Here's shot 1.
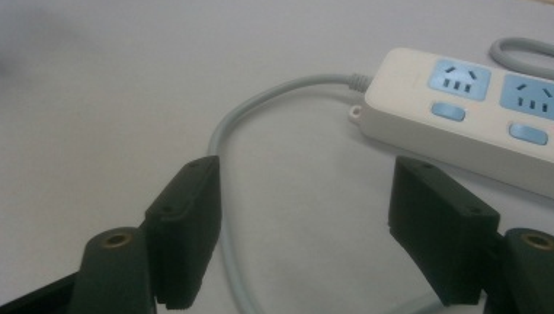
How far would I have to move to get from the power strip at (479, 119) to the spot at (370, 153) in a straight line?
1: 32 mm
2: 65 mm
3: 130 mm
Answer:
2: 65 mm
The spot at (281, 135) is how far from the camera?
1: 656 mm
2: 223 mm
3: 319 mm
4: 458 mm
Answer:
2: 223 mm
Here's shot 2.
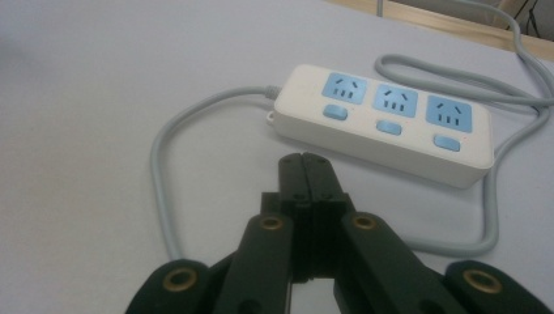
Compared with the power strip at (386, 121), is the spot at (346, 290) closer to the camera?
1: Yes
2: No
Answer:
1: Yes
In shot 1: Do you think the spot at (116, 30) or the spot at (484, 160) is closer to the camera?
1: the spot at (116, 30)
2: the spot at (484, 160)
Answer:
2: the spot at (484, 160)
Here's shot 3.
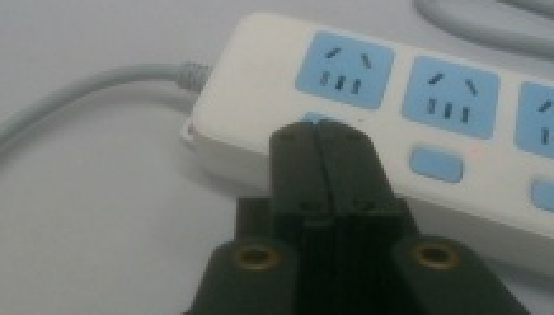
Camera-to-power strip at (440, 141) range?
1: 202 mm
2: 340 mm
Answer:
1: 202 mm
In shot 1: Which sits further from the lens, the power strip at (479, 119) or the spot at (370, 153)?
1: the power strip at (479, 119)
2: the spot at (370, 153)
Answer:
2: the spot at (370, 153)
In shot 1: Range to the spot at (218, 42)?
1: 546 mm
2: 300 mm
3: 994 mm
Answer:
2: 300 mm
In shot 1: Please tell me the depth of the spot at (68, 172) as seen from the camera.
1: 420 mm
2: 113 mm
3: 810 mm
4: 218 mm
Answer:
4: 218 mm
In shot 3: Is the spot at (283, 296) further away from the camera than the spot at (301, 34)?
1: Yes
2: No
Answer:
2: No
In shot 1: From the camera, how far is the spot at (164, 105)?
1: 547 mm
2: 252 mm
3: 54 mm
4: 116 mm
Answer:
2: 252 mm
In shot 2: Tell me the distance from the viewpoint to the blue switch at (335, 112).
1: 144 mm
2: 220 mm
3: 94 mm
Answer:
2: 220 mm
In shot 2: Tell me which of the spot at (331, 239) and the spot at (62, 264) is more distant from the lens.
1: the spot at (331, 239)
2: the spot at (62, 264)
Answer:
2: the spot at (62, 264)
